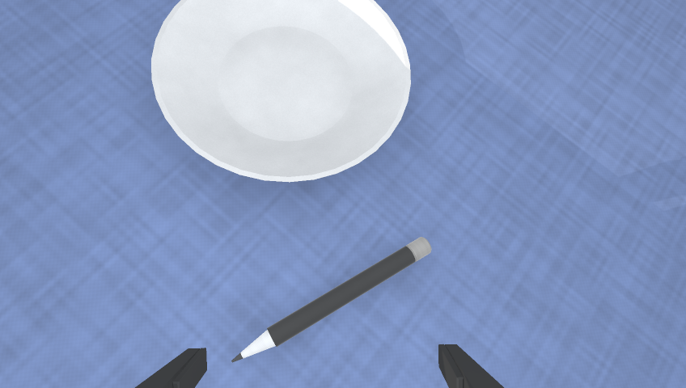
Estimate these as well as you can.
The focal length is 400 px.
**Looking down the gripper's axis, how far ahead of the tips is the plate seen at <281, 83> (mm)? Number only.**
116

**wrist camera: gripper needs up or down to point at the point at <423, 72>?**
up

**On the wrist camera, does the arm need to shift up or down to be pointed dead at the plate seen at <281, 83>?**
up

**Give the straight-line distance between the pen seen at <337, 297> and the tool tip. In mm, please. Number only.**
65

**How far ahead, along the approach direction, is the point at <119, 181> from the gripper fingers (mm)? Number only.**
83

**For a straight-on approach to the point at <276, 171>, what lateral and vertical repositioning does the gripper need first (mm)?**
left 30; up 70

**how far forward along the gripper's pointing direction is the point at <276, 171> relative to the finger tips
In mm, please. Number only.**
76

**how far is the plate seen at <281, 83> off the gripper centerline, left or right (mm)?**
left 33

